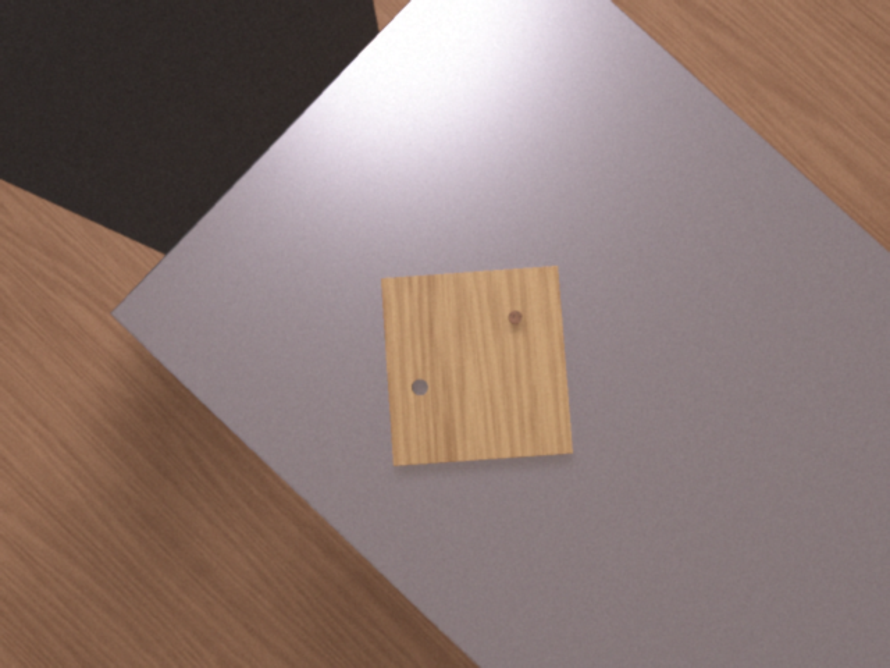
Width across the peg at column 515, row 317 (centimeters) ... 1
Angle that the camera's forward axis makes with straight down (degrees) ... 3
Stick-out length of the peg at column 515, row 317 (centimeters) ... 1
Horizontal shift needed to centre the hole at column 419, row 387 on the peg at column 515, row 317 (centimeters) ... 10
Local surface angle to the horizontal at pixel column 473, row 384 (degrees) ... 0
